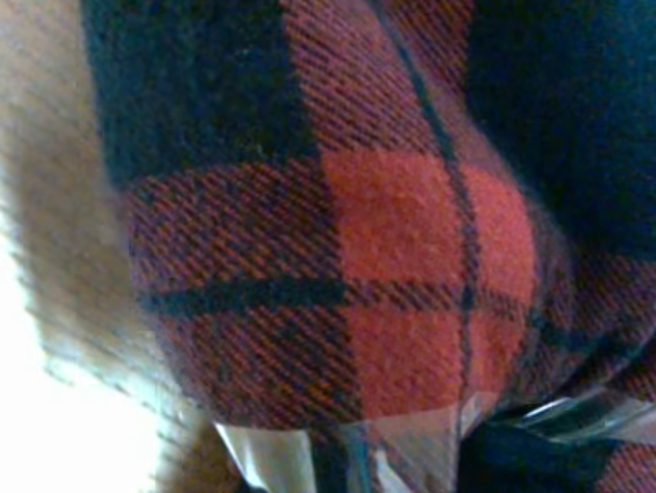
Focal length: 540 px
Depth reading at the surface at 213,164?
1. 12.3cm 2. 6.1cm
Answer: 2
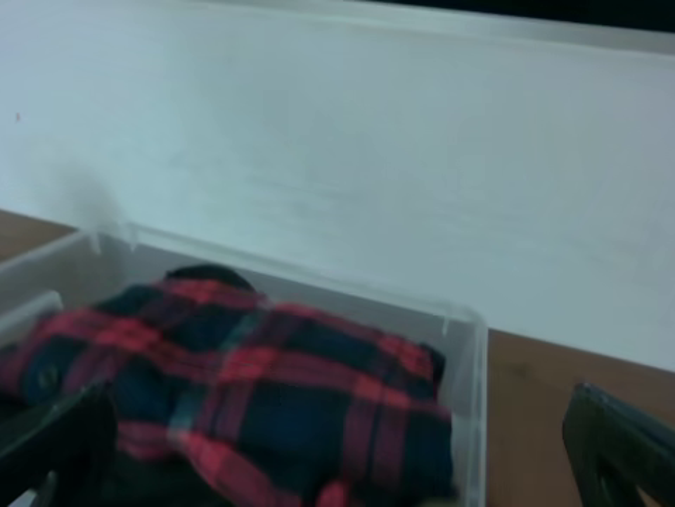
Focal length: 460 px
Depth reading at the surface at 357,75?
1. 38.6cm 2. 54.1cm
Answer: 2
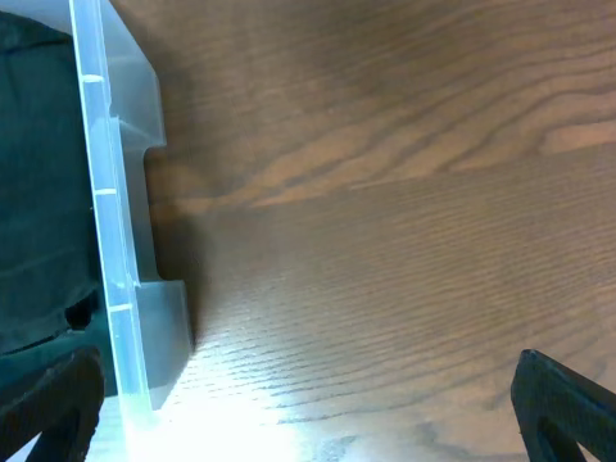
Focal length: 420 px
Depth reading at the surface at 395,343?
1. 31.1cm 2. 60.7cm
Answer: 1
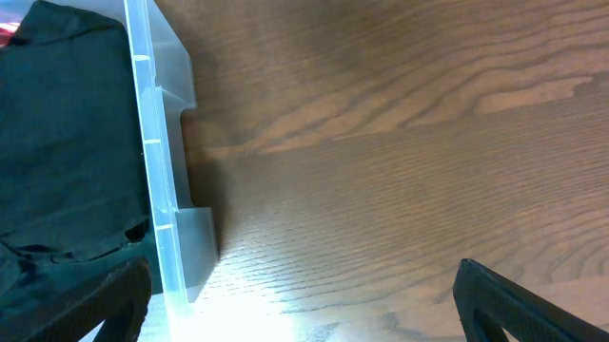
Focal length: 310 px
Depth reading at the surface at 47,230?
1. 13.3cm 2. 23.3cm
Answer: 2
